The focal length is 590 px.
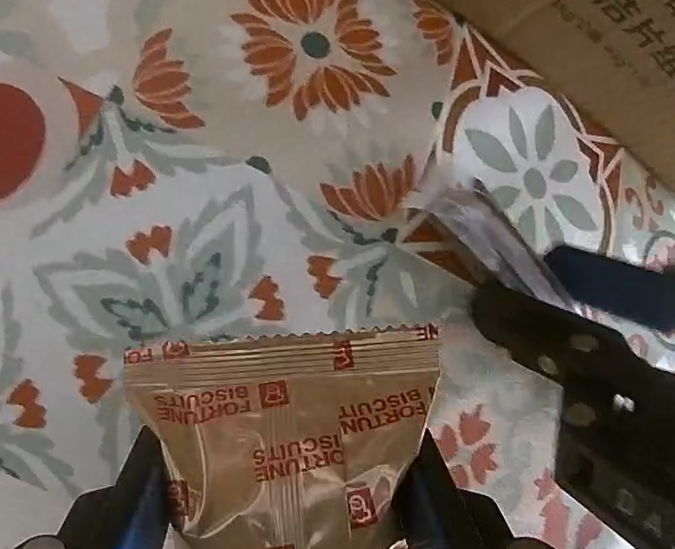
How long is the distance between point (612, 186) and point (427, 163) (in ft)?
0.318

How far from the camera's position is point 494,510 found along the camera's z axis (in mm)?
90

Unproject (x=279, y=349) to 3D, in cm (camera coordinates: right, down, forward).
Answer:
(-1.2, 1.5, 11.8)

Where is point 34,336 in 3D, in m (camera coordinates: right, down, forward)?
(-0.073, 0.015, 0.128)

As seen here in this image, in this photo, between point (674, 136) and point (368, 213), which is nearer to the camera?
point (368, 213)

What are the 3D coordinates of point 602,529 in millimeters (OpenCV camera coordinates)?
(105, 97, 195)

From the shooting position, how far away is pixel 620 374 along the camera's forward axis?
122mm

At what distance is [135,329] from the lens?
0.139m

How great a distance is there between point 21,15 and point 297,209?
0.327 feet

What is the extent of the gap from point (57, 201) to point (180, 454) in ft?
0.242

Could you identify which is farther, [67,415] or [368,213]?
[368,213]

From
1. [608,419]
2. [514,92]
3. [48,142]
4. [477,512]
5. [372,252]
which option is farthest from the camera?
[514,92]

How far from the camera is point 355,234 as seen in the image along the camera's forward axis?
16.9cm

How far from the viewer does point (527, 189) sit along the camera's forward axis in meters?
0.203

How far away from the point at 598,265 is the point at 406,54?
0.309 ft

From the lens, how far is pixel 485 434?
0.178m

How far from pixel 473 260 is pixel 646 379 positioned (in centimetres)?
7.8

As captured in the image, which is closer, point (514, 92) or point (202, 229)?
point (202, 229)

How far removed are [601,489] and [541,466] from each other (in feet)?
0.281

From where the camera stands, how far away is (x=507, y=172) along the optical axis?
0.199 m

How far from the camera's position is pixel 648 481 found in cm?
9.4

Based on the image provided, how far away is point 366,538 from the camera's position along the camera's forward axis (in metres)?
0.104

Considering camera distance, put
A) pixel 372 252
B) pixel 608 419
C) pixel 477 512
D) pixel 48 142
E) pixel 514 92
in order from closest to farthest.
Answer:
pixel 477 512 < pixel 608 419 < pixel 48 142 < pixel 372 252 < pixel 514 92
